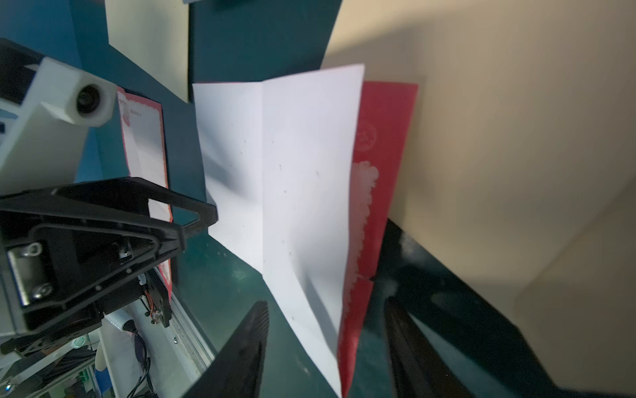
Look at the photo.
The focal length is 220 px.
**Question:** If the gripper were to line up with the paper at x=146, y=24, would it shift left or right? Answer in a sentence.
**Answer:** The answer is left.

**Question:** I need the approach-axis distance from the fingertips to the paper at x=146, y=24. I need it in inches. Tell me briefly.
**Answer:** Around 7.3 inches forward.

**Question:** Teleop check: in the wrist view, should I jog up or down to line up with the paper at x=146, y=24, and how far (inches)? Tell me briefly.
**Answer:** A correction of 4.8 inches up.

